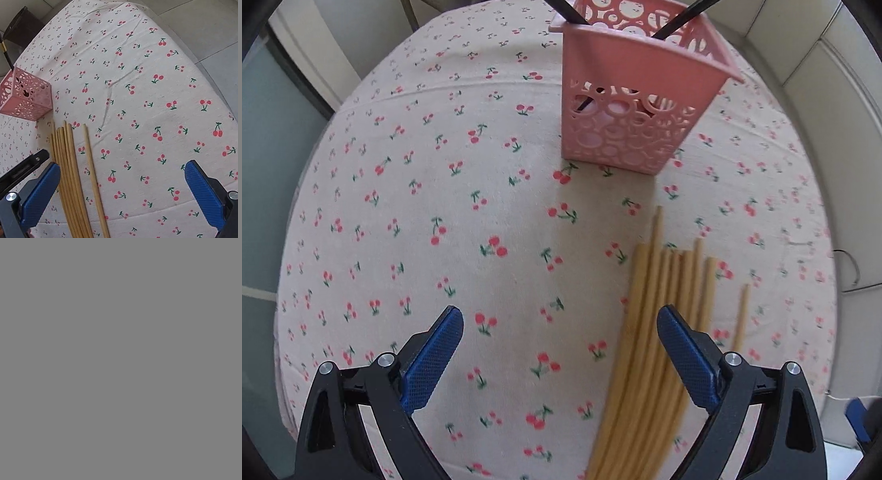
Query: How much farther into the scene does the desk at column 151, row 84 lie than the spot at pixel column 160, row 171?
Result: 31 mm
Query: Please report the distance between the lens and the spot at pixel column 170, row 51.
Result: 211 mm
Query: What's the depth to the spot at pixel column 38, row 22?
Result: 787 mm
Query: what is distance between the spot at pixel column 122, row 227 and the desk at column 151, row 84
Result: 209 mm
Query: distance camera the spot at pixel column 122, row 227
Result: 185 mm
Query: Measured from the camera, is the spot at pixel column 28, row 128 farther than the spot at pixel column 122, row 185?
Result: yes
